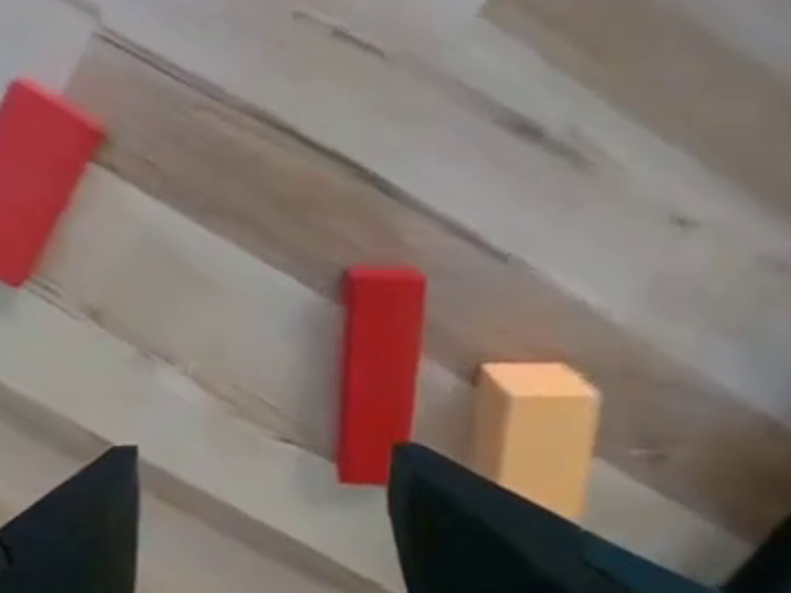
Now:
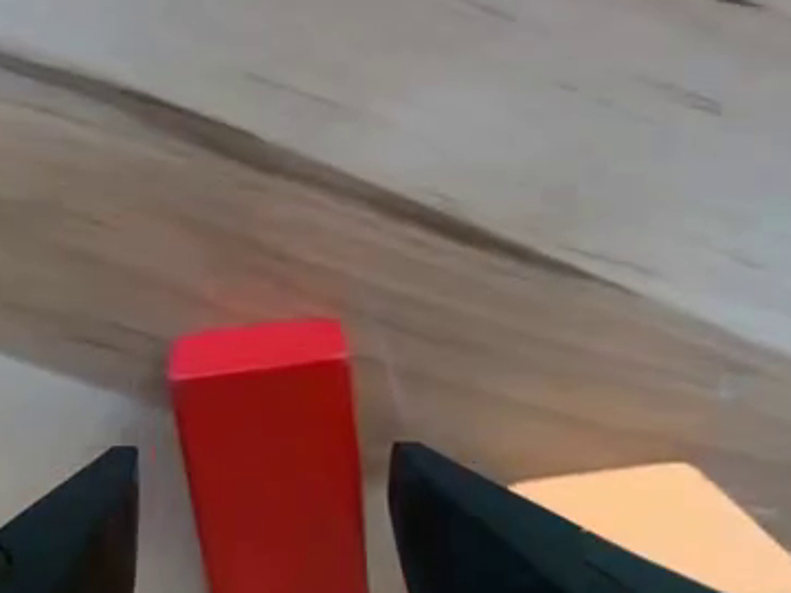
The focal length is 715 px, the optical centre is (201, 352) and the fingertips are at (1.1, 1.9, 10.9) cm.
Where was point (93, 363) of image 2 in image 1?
[306, 274]
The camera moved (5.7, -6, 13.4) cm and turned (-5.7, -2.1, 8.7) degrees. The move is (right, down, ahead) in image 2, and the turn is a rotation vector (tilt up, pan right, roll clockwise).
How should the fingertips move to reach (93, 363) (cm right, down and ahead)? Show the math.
Same point in image 1: (306, 274)
Lens distortion: small
Corrected for the turn = (306, 274) rotated by (5.7, 2.1, -8.7) degrees = (316, 183)
Disparity in x = 316 − 93 = 223 px
Pixels from centre = 316 − 201 = 115 px
Depth = (focal length × move right − pixels from centre × move ahead) / disparity = (715 × 5.7 − 115 × 13.4) / 223 = (4075.5 − 1541) / 223 = 2534.5 / 223 = 11.4 cm
Right of the camera = (x − centre x) × depth / focal length = (93 − 201) × 11.4 / 715 = -1.7 cm
Down from the camera = (y − centre y) × depth / focal length = (363 − 352) × 11.4 / 715 = 0.2 cm
From the fingertips = (right, down, depth) − fingertips = (-1.7, 0.2, 11.4) − (1.1, 1.9, 10.9) = (-2.8, -1.7, 0.5) cm
Would closing now pinch that exact spot? maybe
